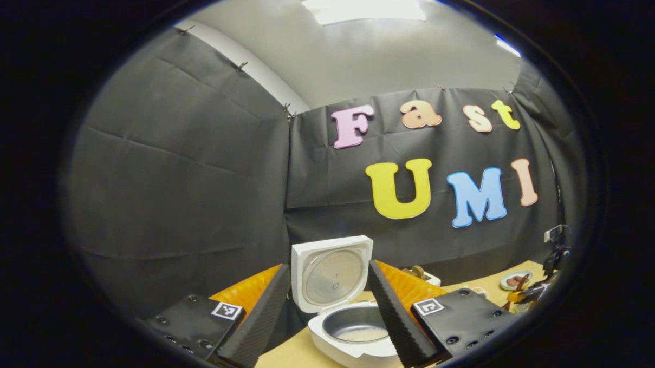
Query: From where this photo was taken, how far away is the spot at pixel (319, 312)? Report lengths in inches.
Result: 15.6 inches
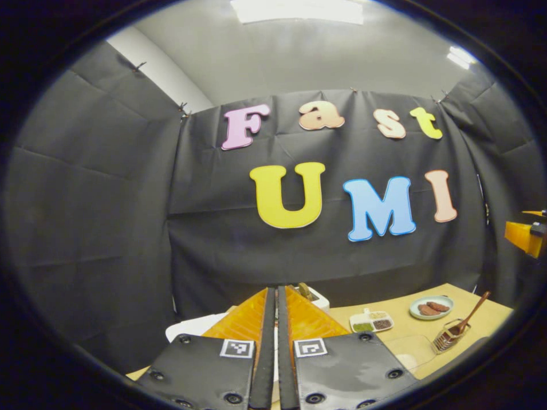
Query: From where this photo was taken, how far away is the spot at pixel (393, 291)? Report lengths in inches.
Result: 26.1 inches
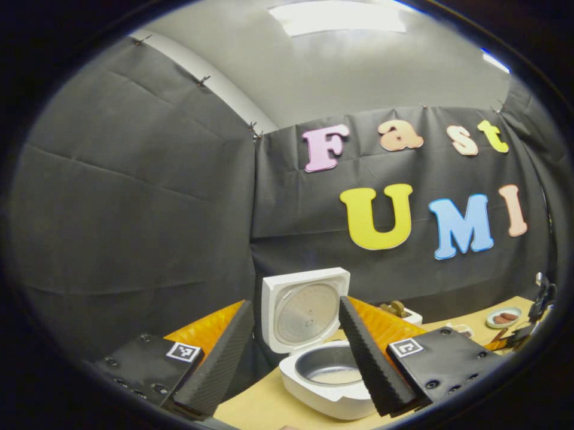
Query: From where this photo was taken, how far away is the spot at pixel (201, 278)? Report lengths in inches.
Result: 29.0 inches
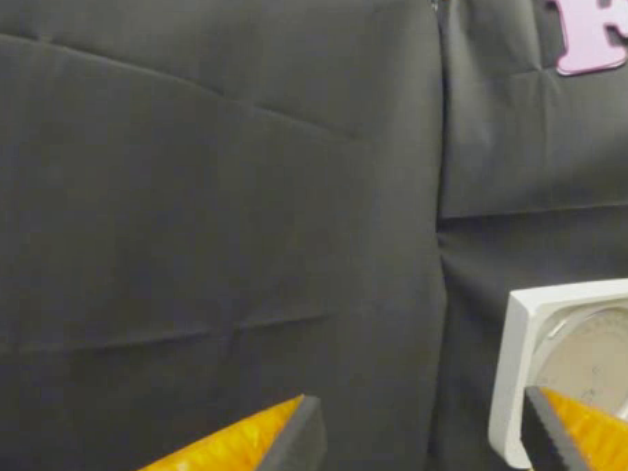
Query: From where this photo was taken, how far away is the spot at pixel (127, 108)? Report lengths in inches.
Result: 22.1 inches
